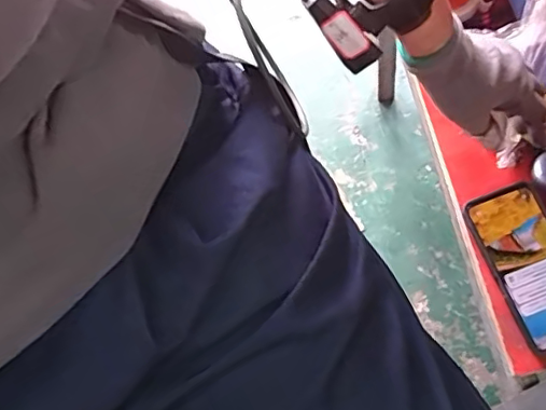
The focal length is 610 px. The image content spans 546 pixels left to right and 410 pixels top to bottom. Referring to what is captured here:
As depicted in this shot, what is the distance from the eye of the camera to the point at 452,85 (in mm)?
494

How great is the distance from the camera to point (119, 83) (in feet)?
1.00

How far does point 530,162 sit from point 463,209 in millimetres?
86

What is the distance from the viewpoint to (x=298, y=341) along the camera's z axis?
330 mm

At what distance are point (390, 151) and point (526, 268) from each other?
17.87 inches

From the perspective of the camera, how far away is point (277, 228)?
13.39 inches

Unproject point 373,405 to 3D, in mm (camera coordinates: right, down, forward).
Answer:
(56, 110, 334)

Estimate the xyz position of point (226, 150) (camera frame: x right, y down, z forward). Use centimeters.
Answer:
(-2.4, -3.1, 35.3)

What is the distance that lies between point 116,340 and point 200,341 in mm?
40

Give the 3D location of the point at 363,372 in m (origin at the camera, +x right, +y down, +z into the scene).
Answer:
(0.051, 0.093, 0.337)

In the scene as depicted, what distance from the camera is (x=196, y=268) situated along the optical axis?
1.027 feet

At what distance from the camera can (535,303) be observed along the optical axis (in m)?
0.55

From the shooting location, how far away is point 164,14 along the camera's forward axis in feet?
1.09

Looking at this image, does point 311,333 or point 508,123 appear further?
point 508,123

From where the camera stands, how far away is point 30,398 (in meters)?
0.31

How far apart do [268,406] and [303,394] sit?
1.9 cm

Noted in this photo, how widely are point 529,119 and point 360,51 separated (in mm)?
173

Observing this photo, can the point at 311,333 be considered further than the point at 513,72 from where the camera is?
No

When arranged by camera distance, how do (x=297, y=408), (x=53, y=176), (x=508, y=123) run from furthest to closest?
(x=508, y=123) → (x=297, y=408) → (x=53, y=176)

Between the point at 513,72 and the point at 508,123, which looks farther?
the point at 508,123

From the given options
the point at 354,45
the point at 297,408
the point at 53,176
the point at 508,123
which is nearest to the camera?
the point at 53,176

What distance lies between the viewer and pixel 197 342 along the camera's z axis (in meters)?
0.32
